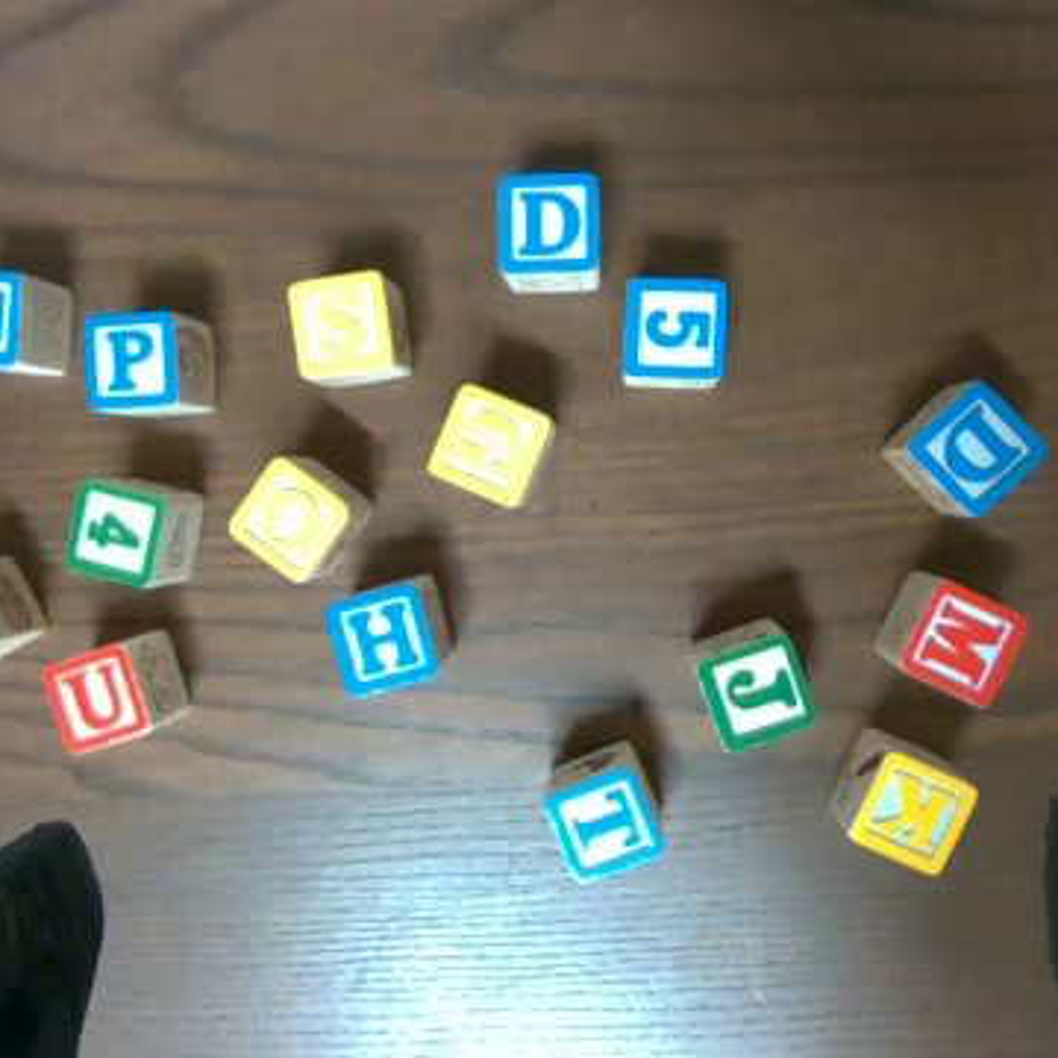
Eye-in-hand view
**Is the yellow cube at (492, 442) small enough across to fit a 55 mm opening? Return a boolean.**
true

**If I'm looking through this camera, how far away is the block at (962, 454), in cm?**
~28.2 cm

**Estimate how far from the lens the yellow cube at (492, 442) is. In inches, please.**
~11.6 in

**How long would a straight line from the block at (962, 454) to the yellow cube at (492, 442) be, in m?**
~0.141 m

